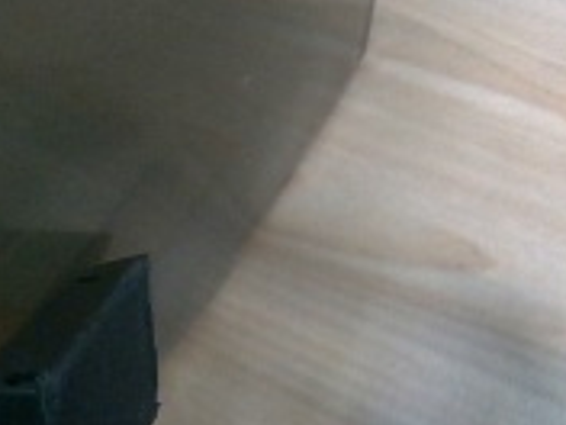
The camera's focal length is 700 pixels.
From the lens, the spot at column 287, row 255 is about 157 millimetres away.
Between the spot at column 532, row 104 and the spot at column 213, row 336, the more distant from the lens is the spot at column 532, row 104.
From the viewpoint of this photo, the spot at column 274, row 239 is 160 millimetres away.
Ranking the spot at column 496, row 66 and the spot at column 246, row 255 by depth, the farther comes out as the spot at column 496, row 66.
The spot at column 274, row 198 lies at roughly 167 millimetres from the camera.
